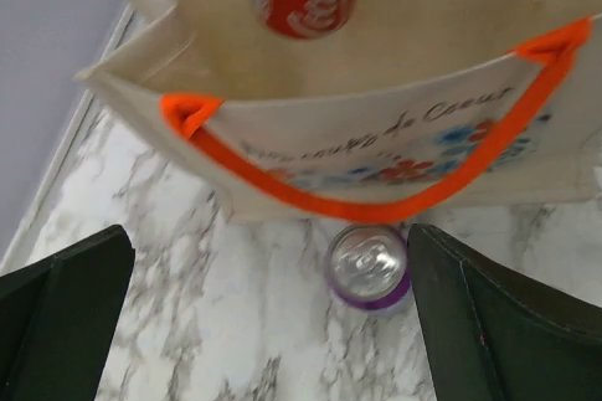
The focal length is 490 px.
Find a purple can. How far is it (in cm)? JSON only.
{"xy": [369, 266], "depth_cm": 33.9}
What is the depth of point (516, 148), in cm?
37.1
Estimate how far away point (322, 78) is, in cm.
48.3
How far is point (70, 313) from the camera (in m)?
0.107
